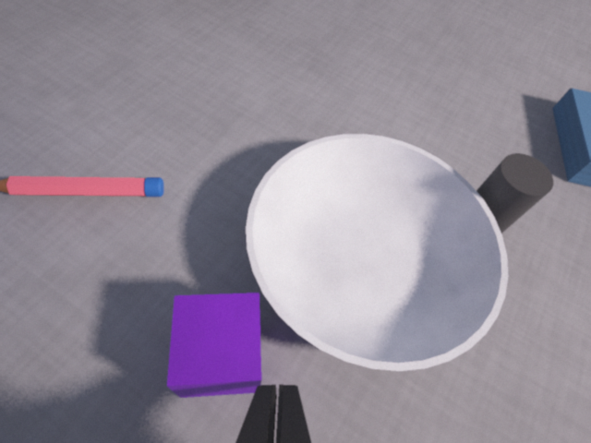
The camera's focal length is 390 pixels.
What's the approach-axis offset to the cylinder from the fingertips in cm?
Approximately 8 centimetres.
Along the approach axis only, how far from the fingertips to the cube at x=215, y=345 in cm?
Approximately 1 centimetre.
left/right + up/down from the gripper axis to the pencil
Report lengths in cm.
Left by 10 centimetres, up by 4 centimetres.
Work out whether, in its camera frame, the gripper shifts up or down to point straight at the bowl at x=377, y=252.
Up.
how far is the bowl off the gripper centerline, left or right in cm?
Right by 5 centimetres.
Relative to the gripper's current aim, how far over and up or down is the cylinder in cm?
Right by 11 centimetres, up by 5 centimetres.
